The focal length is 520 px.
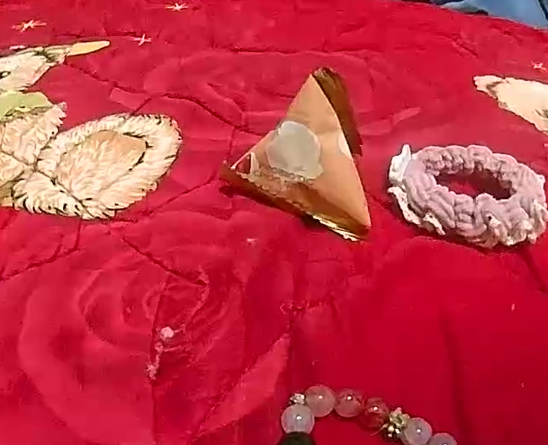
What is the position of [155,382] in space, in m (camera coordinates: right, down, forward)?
(-0.033, 0.042, 0.134)

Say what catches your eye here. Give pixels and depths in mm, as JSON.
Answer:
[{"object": "small silver spike charm", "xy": [421, 443], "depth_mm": 123}, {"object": "orange-brown paper pyramid packet", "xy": [303, 165], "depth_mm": 191}]

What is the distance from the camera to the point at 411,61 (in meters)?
0.395

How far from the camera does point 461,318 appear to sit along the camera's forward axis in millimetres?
164

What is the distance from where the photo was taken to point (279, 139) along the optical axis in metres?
0.193

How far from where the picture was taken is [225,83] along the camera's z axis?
1.026 feet

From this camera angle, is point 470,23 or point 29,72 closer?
point 29,72

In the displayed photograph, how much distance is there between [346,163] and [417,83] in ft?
0.639

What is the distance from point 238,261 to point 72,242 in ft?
0.202

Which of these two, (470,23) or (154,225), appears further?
(470,23)

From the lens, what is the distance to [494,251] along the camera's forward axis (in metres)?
0.197

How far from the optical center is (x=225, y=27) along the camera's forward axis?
1.392ft

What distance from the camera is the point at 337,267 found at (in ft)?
0.589

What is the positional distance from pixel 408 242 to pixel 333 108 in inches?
2.32

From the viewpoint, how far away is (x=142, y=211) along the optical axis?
0.650ft

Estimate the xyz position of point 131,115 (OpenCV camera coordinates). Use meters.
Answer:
(-0.075, -0.060, 0.267)

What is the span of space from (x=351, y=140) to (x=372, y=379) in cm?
10.6

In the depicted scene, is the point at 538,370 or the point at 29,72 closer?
the point at 538,370
